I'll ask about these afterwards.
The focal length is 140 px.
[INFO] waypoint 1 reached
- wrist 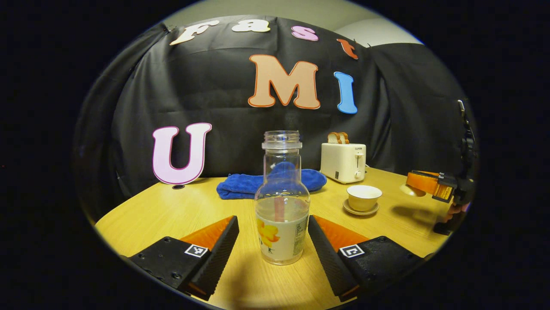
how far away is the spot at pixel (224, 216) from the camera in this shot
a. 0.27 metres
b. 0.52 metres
a. 0.27 metres
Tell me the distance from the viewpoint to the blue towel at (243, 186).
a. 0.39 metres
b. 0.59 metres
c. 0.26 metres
a. 0.39 metres
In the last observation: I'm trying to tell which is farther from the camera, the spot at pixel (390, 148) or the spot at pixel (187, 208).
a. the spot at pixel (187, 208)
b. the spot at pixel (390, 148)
b. the spot at pixel (390, 148)
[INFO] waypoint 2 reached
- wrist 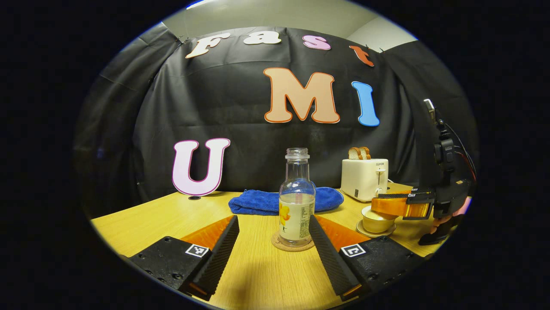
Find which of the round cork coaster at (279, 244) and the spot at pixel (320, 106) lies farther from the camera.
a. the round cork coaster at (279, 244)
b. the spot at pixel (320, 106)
b. the spot at pixel (320, 106)
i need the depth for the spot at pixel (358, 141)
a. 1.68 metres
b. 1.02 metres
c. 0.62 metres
c. 0.62 metres
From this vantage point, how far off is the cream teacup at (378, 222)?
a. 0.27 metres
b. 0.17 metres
b. 0.17 metres
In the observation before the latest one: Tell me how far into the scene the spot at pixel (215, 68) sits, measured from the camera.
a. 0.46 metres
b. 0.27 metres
a. 0.46 metres
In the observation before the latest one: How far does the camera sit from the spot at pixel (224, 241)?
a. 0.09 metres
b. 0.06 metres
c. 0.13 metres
a. 0.09 metres
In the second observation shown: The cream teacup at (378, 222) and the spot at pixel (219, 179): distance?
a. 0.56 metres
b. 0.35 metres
a. 0.56 metres
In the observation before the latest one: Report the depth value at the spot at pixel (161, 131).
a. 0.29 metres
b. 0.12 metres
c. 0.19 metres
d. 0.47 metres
d. 0.47 metres
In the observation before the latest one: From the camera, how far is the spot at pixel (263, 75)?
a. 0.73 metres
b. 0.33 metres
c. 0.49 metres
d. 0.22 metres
c. 0.49 metres
